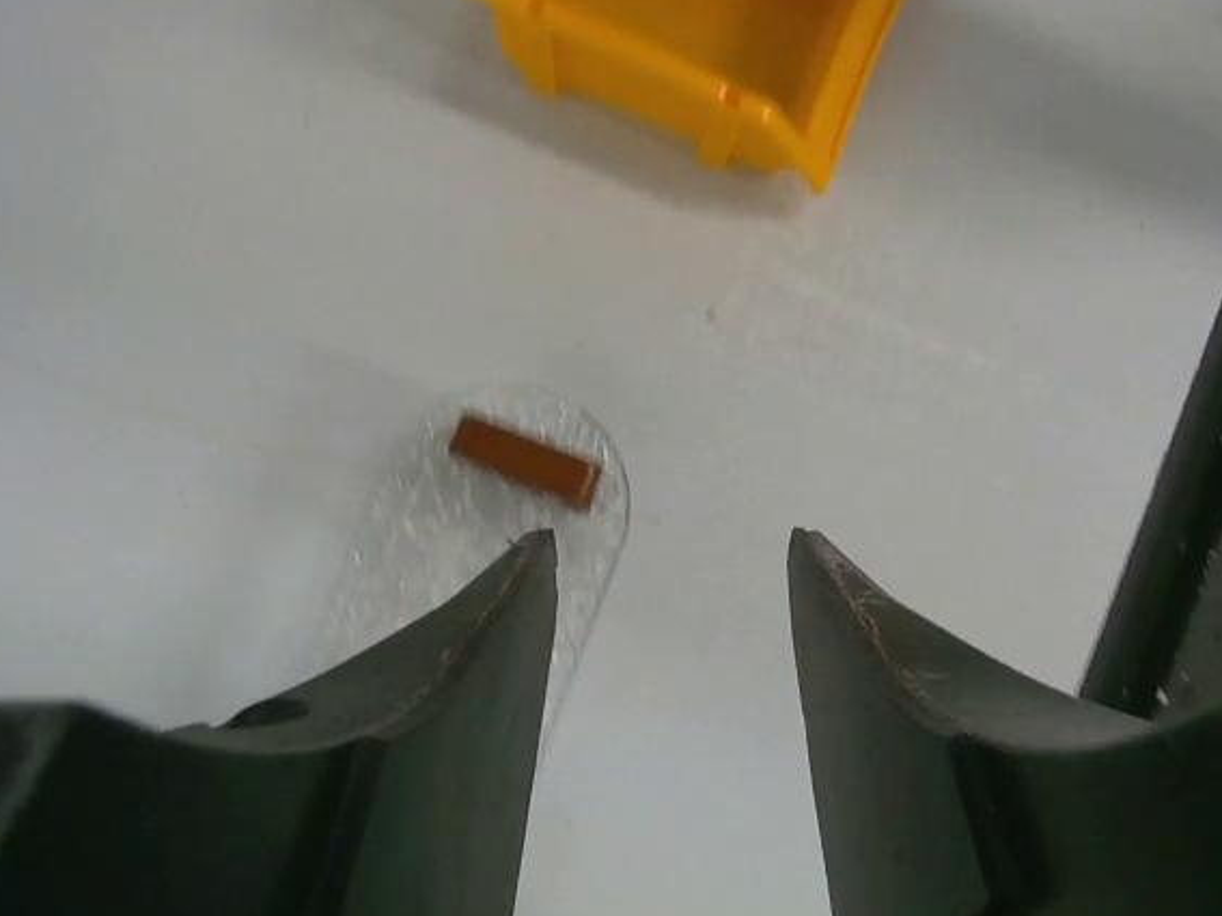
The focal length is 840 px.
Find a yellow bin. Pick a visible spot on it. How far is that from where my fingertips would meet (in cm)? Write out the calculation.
Where the fingertips would meet: at (671, 529), depth ≈ 14.9 cm
Yellow bin: at (729, 22), depth ≈ 42.2 cm
Ahead = object depth - fingertip depth = 42.2 - 14.9 = 27.3 cm
Right of the fingertips ≈ 2.6 cm
Down from the fingertips ≈ -22.2 cm
Distance = sqrt(ahead^2 + right^2 + down^2) = sqrt(27.3^2 + 2.6^2 + (-22.2)^2) = 35.3 cm
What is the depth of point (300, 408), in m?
0.398
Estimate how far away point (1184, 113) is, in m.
0.446
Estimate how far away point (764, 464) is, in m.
0.416
